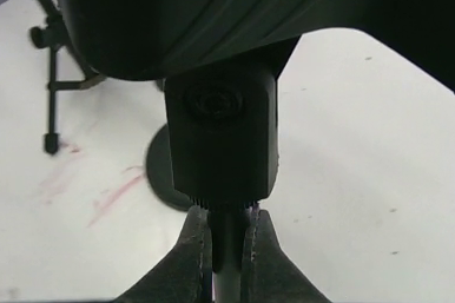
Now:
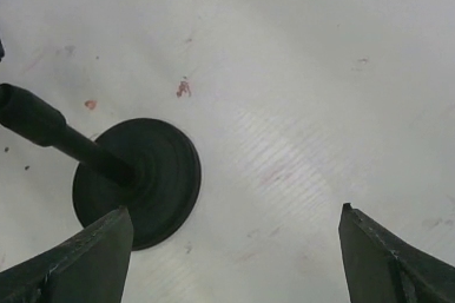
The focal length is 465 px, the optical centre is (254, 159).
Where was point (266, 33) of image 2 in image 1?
hidden
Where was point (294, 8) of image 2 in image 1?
hidden
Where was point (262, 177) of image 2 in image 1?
out of view
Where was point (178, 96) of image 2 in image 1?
out of view
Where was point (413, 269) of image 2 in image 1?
on the gripper
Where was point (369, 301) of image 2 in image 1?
on the gripper
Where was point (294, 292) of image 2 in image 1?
out of view
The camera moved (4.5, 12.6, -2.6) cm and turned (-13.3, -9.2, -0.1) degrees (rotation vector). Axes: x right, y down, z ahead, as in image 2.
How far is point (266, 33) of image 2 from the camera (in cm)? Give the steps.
Same point in image 1: hidden, so can't triangulate
Depth by eye ≈ 39.7 cm
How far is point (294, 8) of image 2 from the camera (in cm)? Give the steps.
Same point in image 1: hidden, so can't triangulate
Depth by eye ≈ 39.8 cm
